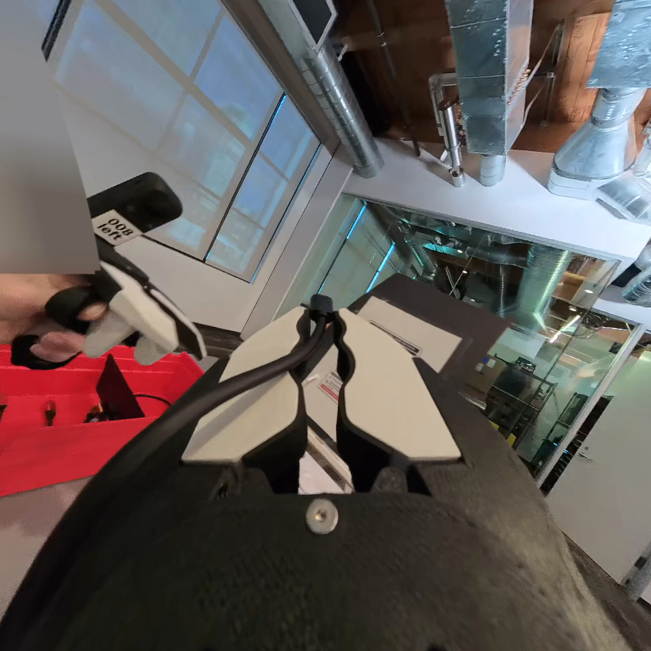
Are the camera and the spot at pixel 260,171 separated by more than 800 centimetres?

no

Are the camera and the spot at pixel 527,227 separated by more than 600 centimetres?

no

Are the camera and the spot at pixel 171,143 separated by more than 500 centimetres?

no

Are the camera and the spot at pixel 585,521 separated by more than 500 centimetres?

no

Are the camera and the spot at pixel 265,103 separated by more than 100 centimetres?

yes

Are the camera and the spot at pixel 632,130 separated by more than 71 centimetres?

yes

